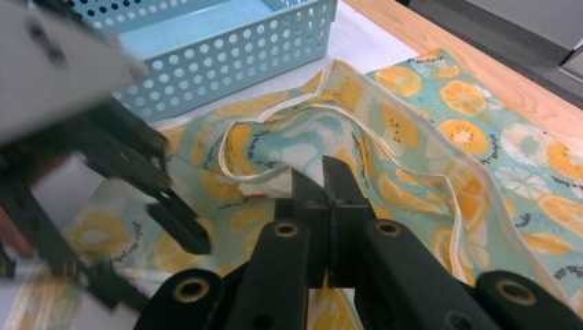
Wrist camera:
The depth of the cloth seen at <481, 138> is 28.4 centimeters.
For pixel <569, 228> versus pixel <191, 230>, closer to the camera is pixel <191, 230>.
The camera sees pixel <497, 36> at a depth of 146.0 centimeters.
The picture puts pixel <228, 224> at a depth of 22.7 centimeters.
Along the camera's viewing axis, pixel <326, 275> is 8.3 centimeters out.
The camera sees pixel <572, 120> at a depth of 33.3 centimeters.
